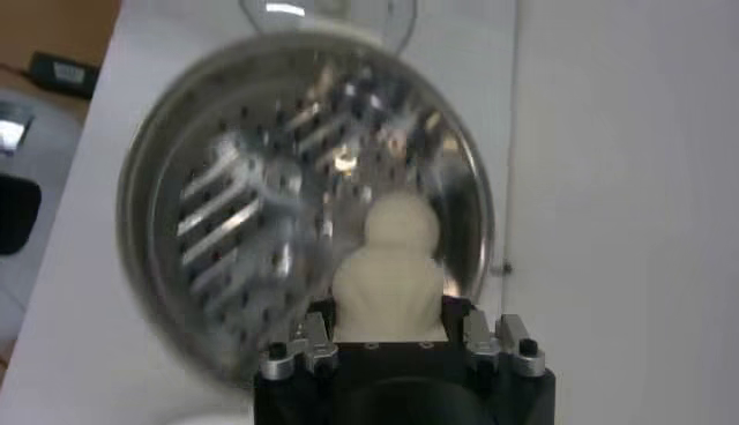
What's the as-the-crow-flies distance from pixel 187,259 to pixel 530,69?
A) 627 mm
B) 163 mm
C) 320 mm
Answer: A)
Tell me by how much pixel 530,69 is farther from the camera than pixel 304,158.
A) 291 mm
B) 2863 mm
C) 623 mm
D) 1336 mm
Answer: A)
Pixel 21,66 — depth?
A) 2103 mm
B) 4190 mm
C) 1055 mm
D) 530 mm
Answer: C)
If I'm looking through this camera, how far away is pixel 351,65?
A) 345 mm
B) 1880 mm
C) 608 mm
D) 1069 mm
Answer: A)
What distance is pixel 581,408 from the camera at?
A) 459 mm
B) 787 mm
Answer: A)
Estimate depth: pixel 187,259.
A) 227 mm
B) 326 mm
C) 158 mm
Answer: B)
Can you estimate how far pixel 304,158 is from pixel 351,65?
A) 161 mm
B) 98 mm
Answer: B)
